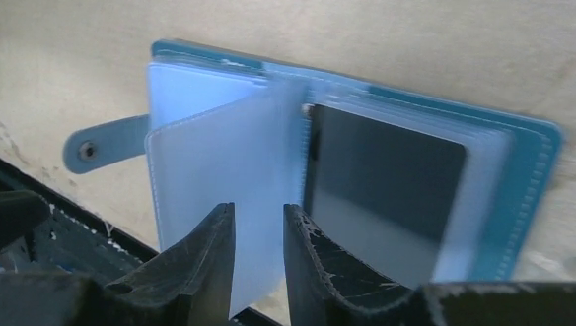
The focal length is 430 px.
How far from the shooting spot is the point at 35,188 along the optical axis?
0.337 m

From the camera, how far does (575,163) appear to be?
0.127 metres

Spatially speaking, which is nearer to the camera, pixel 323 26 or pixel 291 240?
pixel 291 240

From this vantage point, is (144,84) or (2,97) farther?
(2,97)

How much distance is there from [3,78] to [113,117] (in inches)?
4.85

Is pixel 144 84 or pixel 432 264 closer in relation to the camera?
pixel 432 264

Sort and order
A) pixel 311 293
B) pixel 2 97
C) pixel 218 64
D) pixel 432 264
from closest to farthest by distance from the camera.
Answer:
pixel 311 293
pixel 432 264
pixel 218 64
pixel 2 97

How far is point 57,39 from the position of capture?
0.237 meters

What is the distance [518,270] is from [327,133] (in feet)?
0.259

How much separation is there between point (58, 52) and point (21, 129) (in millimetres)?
101

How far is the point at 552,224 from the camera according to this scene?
5.42 inches

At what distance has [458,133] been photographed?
133mm

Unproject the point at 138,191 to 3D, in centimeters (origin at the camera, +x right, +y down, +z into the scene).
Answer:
(-9.1, 1.7, 25.6)

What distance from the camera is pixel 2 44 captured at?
0.900ft

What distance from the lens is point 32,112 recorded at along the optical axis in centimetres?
28.9

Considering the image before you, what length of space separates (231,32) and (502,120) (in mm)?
104

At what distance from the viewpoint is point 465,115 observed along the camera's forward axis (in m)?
0.136

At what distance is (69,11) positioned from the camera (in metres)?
0.221

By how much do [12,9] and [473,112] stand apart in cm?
26.9

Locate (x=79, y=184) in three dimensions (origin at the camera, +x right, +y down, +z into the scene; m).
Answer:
(-0.148, 0.015, 0.294)

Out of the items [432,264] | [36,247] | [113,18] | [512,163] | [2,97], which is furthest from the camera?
[36,247]

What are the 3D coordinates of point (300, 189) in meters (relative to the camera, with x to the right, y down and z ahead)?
(0.005, 0.011, 0.174)
